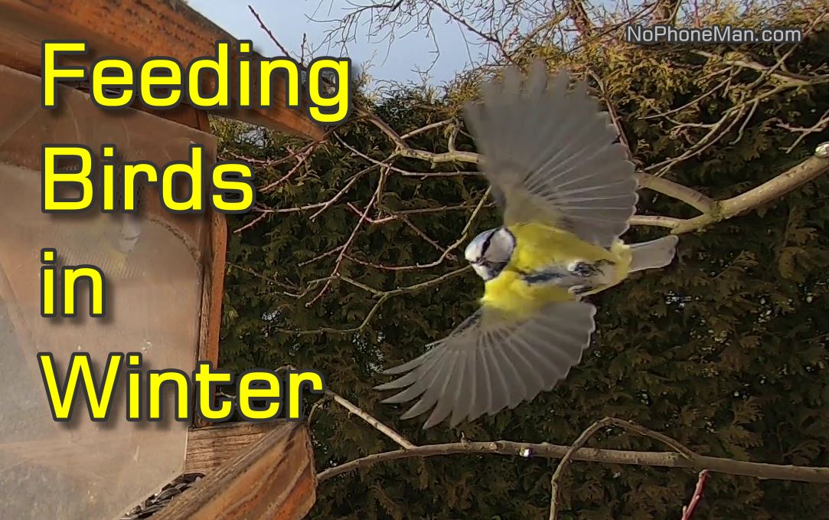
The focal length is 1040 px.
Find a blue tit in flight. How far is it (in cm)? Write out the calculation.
Location: (535, 249)
Opposite edges: (480, 416), (585, 85)
Span in the image = √((585 − 480)² + (416 − 85)²) = 347 px
True span ≈ 18.0 cm
Distance = focal length × true span ÷ span in the image = 1040 × 18.0 ÷ 347 = 53.9 cm
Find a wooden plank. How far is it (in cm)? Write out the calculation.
Location: (213, 284)
Opposite edges: (206, 112), (206, 423)
Span in the image = 423 − 112 = 311 px
True span ≈ 14.4 cm
Distance = focal length × true span ÷ span in the image = 1040 × 14.4 ÷ 311 = 48.2 cm
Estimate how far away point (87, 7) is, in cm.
35.7
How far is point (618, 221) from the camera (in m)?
0.528
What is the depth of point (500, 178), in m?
0.538
